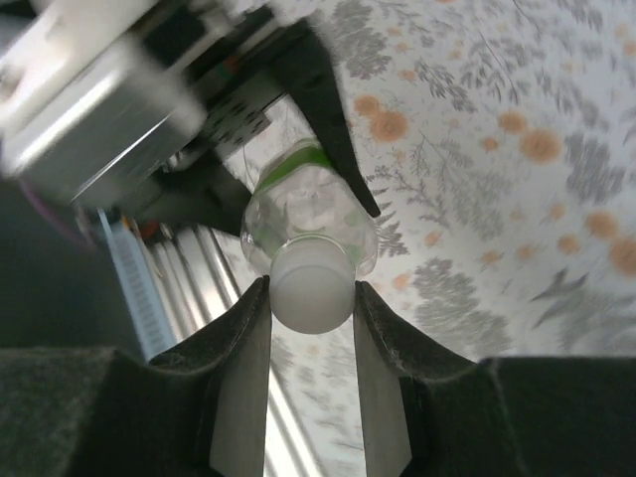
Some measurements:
### the camera and the white bottle cap located at (311, 288) more than 9cm apart?
yes

### what is distance of the spot at pixel (347, 248) to the camera
It's 16.9cm away.

### Quick one: depth of the spot at pixel (357, 292)?
13.6cm, roughly.

